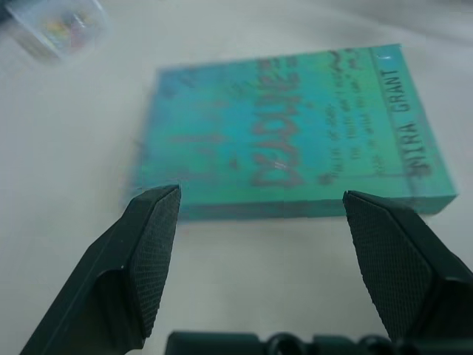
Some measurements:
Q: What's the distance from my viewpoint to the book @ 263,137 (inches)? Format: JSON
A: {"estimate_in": 9.5}
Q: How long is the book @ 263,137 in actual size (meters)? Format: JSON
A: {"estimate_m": 0.237}
